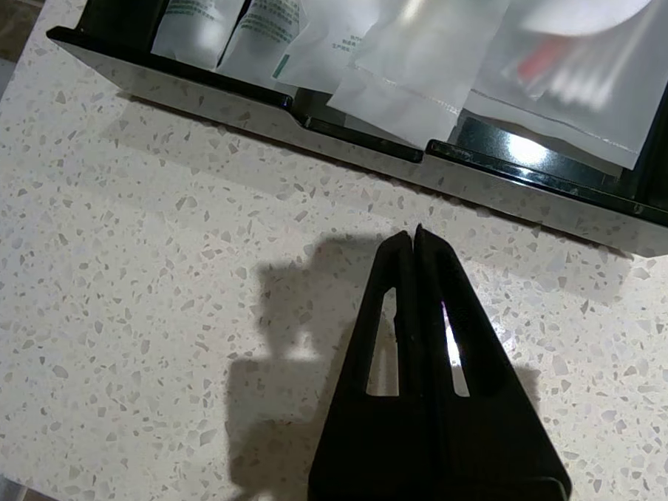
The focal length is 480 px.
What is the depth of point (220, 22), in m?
0.172
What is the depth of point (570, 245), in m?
0.183
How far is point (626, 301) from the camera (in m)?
0.179
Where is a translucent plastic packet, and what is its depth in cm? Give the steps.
Location: (414, 65)
Endpoints: (369, 30), (474, 79)
Size in pixels = √((474 - 369)² + (79 - 30)²) = 116 px
Real size ≈ 3.9 cm
Depth = focal length × real size / size in pixels = 480 × 3.9 / 116 = 16.1 cm
